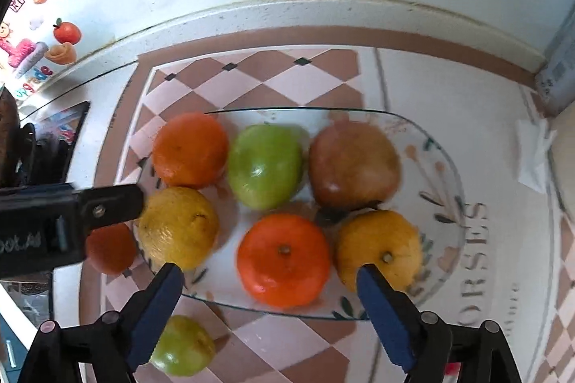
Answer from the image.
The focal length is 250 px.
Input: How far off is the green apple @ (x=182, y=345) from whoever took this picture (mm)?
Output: 153 millimetres
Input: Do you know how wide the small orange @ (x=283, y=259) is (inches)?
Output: 2 inches
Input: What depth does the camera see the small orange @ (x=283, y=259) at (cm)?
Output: 14 centimetres
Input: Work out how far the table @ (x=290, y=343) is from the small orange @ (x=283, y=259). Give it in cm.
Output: 9 centimetres
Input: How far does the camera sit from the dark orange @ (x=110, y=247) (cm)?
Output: 18 centimetres
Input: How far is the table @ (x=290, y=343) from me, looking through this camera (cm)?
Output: 18 centimetres
